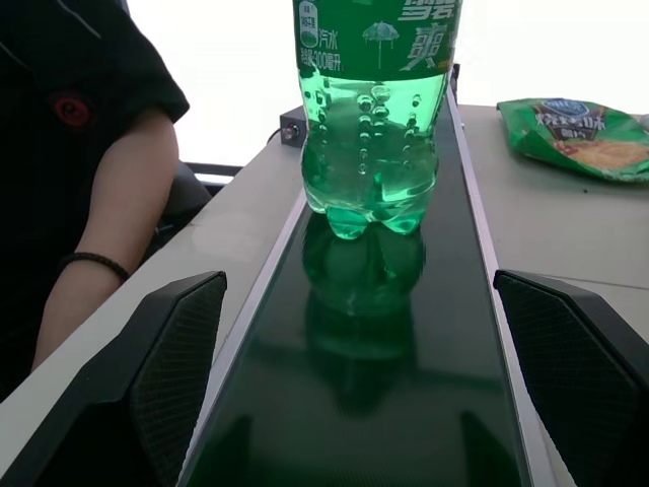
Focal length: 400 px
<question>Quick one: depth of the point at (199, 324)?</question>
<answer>In this image, the depth of the point at (199, 324) is roughly 8.3 centimetres.</answer>
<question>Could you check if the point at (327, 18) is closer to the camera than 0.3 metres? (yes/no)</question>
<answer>Yes</answer>
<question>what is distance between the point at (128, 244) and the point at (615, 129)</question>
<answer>A string stretched from the point at (128, 244) to the point at (615, 129) would measure 51.0 centimetres.</answer>
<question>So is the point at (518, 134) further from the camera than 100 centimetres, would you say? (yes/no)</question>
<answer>No</answer>
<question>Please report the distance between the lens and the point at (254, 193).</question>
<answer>Measured from the camera, the point at (254, 193) is 35.7 centimetres away.</answer>
